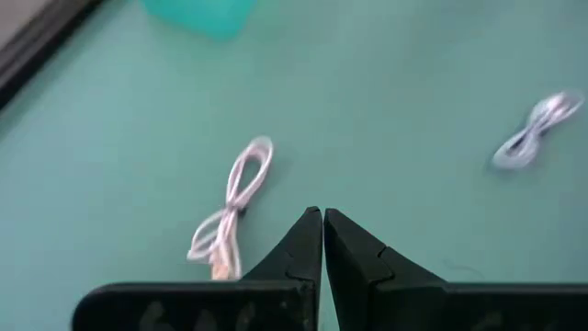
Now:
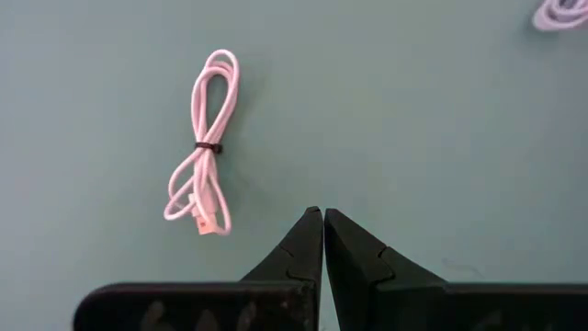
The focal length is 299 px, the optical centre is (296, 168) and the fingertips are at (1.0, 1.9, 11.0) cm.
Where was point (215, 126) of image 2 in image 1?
[244, 194]
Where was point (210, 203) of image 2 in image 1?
[227, 253]
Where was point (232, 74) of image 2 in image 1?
[267, 156]
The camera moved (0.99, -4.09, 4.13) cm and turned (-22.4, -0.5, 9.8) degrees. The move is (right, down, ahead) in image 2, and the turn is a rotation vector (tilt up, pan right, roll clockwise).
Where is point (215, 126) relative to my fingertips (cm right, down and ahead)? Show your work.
Match in image 1: (244, 194)
Lens distortion: small
Without the rotation = (244, 194) rotated by (22.4, 0.5, -9.8) degrees = (240, 84)
Parallax in y = 84 − 126 = -42 px
Pixels from centre = 84 − 168 = -84 px
Depth = (focal length × move down − pixels from centre × move ahead) ÷ parallax = (299 × (-4.09) − (-84) × 4.13) ÷ (-42) = (-1222.91 − (-346.92)) ÷ (-42) = -875.99 ÷ (-42) = 20.9 cm
Right of the camera = (x − centre x) × depth ÷ focal length = (215 − 296) × 20.9 ÷ 299 = -5.7 cm
Down from the camera = (y − centre y) × depth ÷ focal length = (126 − 168) × 20.9 ÷ 299 = -2.9 cm
From the fingertips = (right, down, depth) − fingertips = (-5.7, -2.9, 20.9) − (1.0, 1.9, 11.0) = (-6.7, -4.8, 9.9) cm
Would the fingertips close on that exact spot? no
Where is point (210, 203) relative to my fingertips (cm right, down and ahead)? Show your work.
Match in image 1: (227, 253)
Lens distortion: small
Without the rotation = (227, 253) rotated by (22.4, 0.5, -9.8) degrees = (237, 144)
Parallax in y = 144 − 203 = -59 px
Pixels from centre = 144 − 168 = -24 px
Depth = (focal length × move down − pixels from centre × move ahead) ÷ parallax = (299 × (-4.09) − (-24) × 4.13) ÷ (-59) = (-1222.91 − (-99.12)) ÷ (-59) = -1123.79 ÷ (-59) = 19.0 cm
Right of the camera = (x − centre x) × depth ÷ focal length = (210 − 296) × 19.0 ÷ 299 = -5.5 cm
Down from the camera = (y − centre y) × depth ÷ focal length = (203 − 168) × 19.0 ÷ 299 = 2.2 cm
From the fingertips = (right, down, depth) − fingertips = (-5.5, 2.2, 19.0) − (1.0, 1.9, 11.0) = (-6.5, 0.3, 8.0) cm
Would the fingertips close on that exact spot? no
